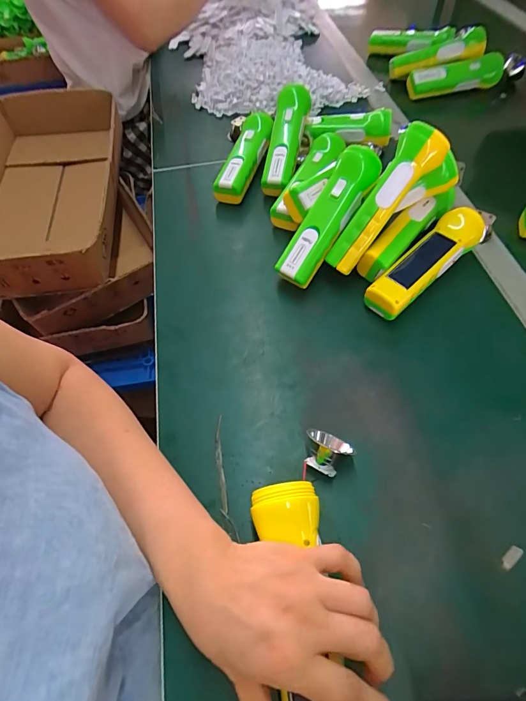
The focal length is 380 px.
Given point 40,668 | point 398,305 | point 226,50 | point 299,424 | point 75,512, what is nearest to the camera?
point 40,668

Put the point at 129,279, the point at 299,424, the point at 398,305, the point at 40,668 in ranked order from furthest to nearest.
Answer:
the point at 129,279, the point at 398,305, the point at 299,424, the point at 40,668

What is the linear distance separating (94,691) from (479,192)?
1084mm

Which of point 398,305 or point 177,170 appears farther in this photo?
point 177,170

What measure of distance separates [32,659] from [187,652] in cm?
14.8

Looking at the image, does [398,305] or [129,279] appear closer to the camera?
[398,305]

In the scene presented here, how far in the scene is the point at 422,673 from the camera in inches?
10.14

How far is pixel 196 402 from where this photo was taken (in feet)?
1.23

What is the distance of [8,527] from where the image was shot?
0.16 m

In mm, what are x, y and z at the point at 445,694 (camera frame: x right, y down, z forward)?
(121, 228, 250)

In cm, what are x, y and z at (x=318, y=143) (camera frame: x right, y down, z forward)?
(8.0, -29.5, 53.7)

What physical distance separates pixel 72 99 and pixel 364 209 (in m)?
0.62

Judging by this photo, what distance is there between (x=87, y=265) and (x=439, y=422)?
17.81 inches

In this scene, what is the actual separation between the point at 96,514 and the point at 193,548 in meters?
0.08

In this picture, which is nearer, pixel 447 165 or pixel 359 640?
pixel 359 640

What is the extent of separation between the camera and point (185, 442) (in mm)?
351

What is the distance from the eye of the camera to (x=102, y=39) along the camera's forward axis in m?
0.71

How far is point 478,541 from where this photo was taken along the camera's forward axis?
300mm

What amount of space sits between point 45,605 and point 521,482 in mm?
350

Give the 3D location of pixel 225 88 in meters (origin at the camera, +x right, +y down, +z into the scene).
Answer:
(-0.068, -0.468, 0.672)

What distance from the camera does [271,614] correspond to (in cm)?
21.8

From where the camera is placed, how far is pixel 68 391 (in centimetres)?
30.4

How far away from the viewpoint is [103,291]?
0.54 metres
